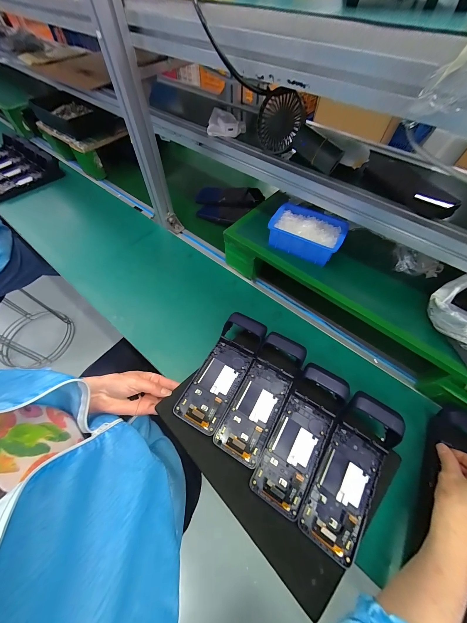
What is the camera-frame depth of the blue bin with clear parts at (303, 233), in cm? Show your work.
Edge pixels: (269, 220), (341, 246)
Actual size across the line of sight ~ 16.1 cm
Apparent size = sqrt((341 - 269)**2 + (246 - 220)**2) = 77 px
Focal length ~ 220 px
Depth = focal length * actual size / apparent size = 220 * 16.1 / 77 = 46.0 cm
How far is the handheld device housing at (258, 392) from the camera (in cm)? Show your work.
Edge pixels: (290, 339), (231, 457)
Actual size across the line of sight ~ 23.8 cm
Apparent size = sqrt((290 - 231)**2 + (457 - 339)**2) = 132 px
Depth = focal length * actual size / apparent size = 220 * 23.8 / 132 = 39.7 cm
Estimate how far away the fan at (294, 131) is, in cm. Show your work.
Edge pixels: (267, 93), (329, 174)
Actual size across the line of sight ~ 20.7 cm
Apparent size = sqrt((329 - 267)**2 + (174 - 93)**2) = 102 px
Depth = focal length * actual size / apparent size = 220 * 20.7 / 102 = 44.6 cm
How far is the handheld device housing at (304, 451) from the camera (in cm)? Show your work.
Edge pixels: (329, 372), (271, 506)
Actual size across the line of sight ~ 24.1 cm
Apparent size = sqrt((329 - 271)**2 + (506 - 372)**2) = 146 px
Depth = focal length * actual size / apparent size = 220 * 24.1 / 146 = 36.3 cm
